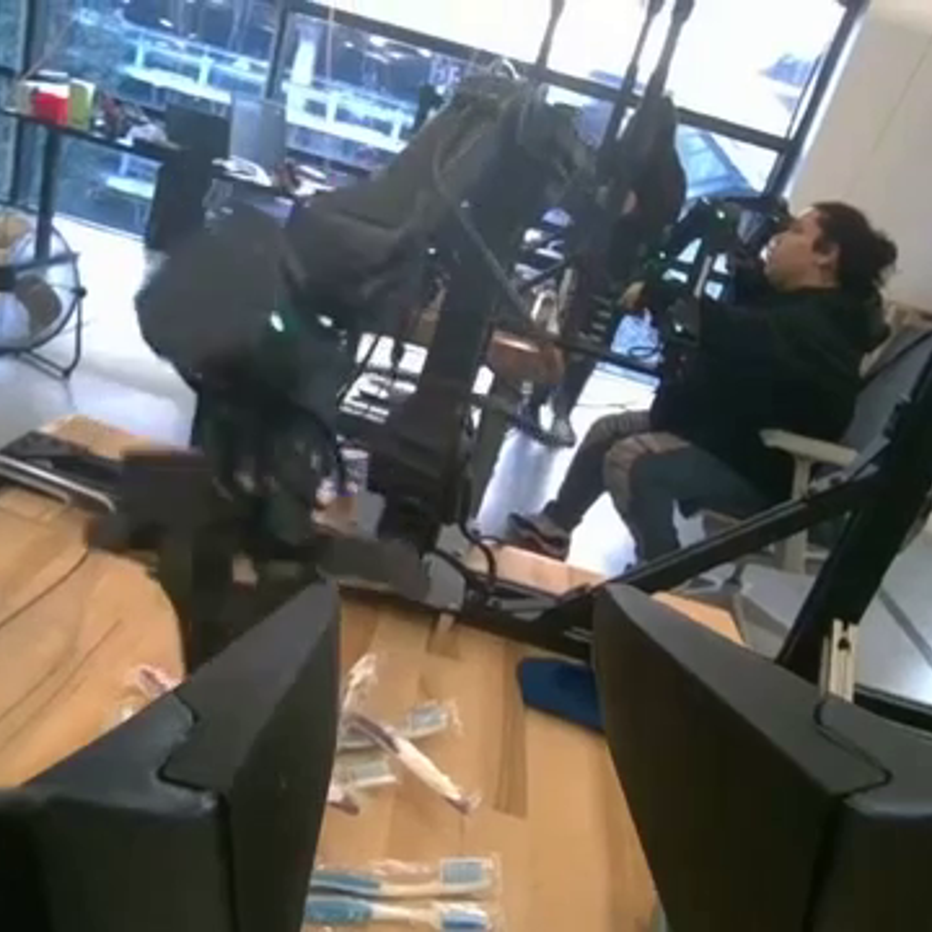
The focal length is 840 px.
What is the vertical displacement of the toothbrush at <464, 876> from the gripper axis in the end effector's frame? Down by 0.330 m
How far away along the pointing direction is the toothbrush at <464, 876> from the gripper fingertips? 0.280 m
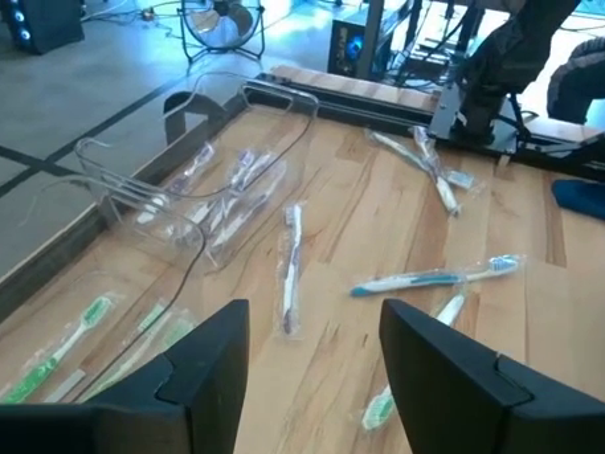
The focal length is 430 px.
How far away along the pointing direction is the toothbrush at <506, 264> from the gripper fingertips? 0.335 m
